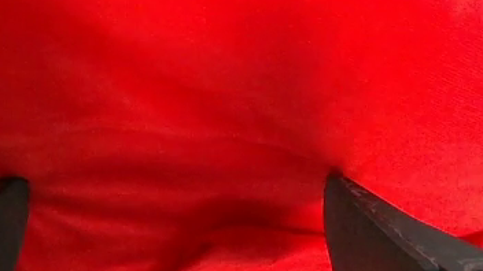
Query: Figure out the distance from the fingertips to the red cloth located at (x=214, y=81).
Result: 1.4 inches.
